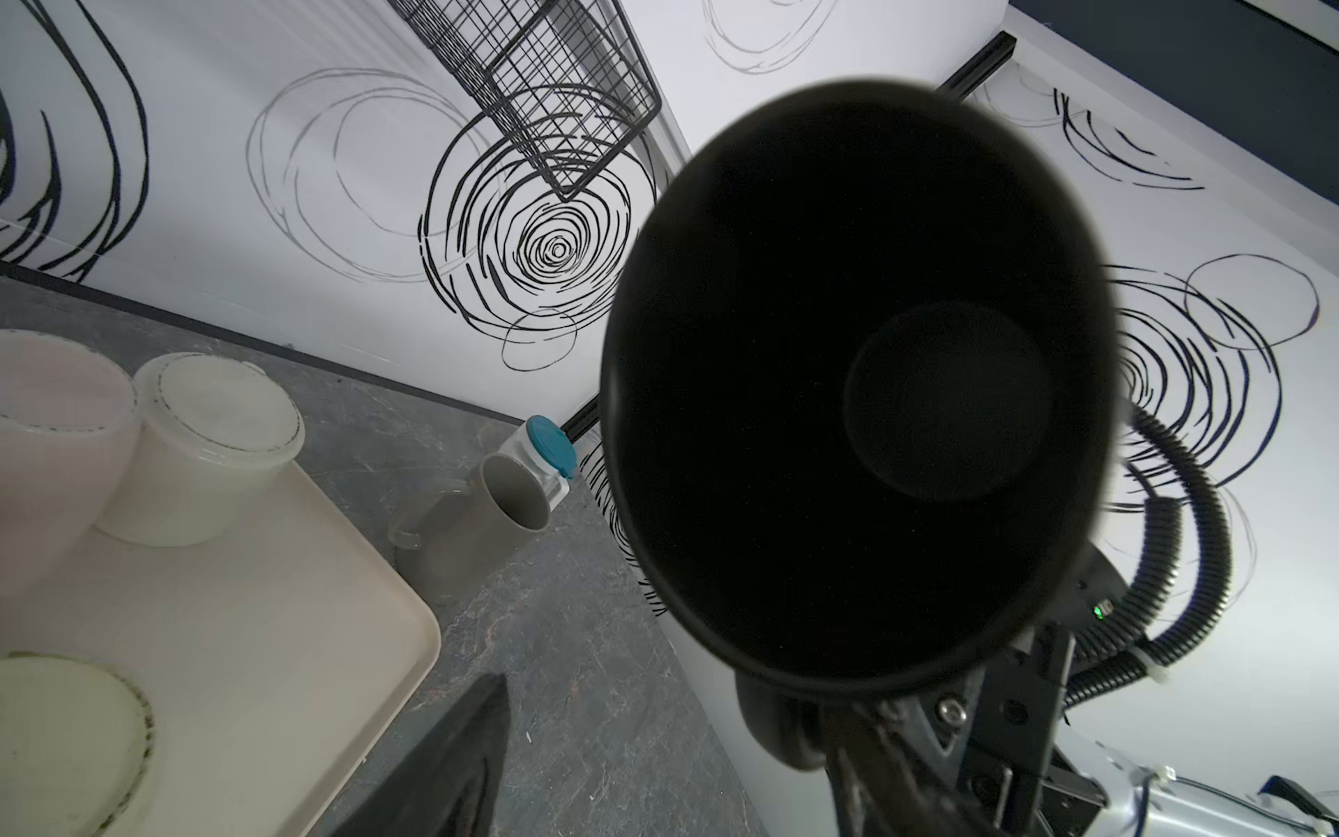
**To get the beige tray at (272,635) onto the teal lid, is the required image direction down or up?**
up

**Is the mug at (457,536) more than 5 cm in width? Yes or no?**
Yes

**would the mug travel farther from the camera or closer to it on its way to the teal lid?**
farther

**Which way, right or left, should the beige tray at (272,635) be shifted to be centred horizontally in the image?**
right

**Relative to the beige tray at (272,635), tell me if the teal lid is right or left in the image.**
right

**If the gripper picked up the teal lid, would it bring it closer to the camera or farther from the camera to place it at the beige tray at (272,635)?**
closer

